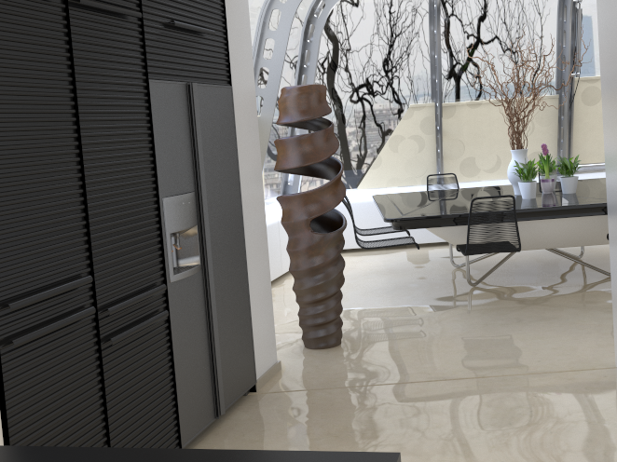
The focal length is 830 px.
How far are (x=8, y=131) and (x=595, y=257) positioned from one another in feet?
22.6

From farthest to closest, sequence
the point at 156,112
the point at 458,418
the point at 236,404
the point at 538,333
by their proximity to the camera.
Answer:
the point at 538,333 > the point at 236,404 > the point at 458,418 > the point at 156,112

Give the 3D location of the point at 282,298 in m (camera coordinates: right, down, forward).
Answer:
(-0.23, 0.62, 7.65)

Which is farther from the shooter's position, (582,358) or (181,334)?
(582,358)

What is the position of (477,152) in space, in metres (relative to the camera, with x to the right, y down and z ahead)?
(2.12, -0.99, 10.26)

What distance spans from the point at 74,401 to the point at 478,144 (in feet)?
25.8

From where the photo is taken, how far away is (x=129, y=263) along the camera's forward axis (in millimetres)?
3562

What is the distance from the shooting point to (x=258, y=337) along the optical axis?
5052 mm

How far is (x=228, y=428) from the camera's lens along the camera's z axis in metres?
4.39

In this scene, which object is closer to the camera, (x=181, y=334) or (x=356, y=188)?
(x=181, y=334)

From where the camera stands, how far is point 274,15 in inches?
338

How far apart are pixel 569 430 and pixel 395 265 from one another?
16.4ft

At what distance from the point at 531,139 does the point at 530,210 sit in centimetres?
384

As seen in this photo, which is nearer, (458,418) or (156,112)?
(156,112)

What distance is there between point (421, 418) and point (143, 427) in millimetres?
1442

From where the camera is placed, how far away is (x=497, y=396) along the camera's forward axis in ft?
14.8

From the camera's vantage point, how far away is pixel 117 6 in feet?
11.4

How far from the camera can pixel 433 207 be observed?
729cm

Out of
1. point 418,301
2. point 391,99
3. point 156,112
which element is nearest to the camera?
point 156,112

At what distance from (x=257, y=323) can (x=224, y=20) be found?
5.94 ft

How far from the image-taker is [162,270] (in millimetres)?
3862

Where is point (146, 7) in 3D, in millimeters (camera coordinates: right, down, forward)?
(-748, -1032, 3800)

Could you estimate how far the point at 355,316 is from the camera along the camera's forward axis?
6.70m
